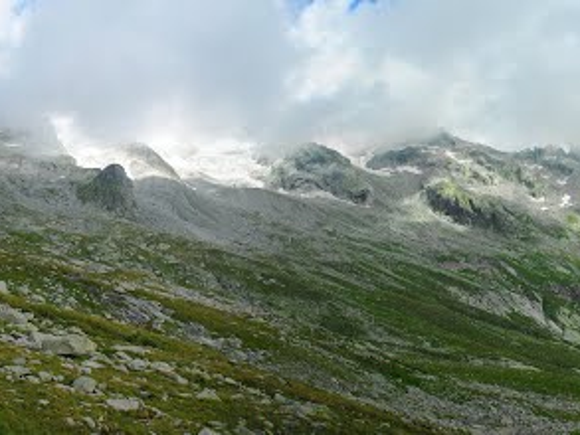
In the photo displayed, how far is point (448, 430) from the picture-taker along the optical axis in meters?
66.1

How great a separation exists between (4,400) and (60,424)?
2263mm

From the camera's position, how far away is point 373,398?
2995 inches

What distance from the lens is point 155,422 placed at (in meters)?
36.8

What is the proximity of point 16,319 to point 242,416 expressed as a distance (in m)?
15.3

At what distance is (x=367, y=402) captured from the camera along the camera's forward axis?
68.8 metres

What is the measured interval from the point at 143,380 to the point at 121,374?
3.40 feet

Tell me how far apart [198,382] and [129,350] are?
19.1ft

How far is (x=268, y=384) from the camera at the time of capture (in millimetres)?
54840

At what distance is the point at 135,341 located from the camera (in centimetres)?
6070

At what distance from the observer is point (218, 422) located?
40.7 meters

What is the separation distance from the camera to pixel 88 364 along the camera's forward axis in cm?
4363

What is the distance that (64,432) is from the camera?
32509 mm

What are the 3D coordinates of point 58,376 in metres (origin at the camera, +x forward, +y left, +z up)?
(38.89, 9.43, -6.43)

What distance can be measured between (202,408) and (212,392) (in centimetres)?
407

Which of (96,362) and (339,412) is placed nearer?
(96,362)

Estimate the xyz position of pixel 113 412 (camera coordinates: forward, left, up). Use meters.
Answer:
(36.21, 6.66, -7.28)

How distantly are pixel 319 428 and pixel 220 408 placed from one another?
635 cm

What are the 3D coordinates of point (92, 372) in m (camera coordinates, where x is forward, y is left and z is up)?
(41.68, 8.62, -6.70)
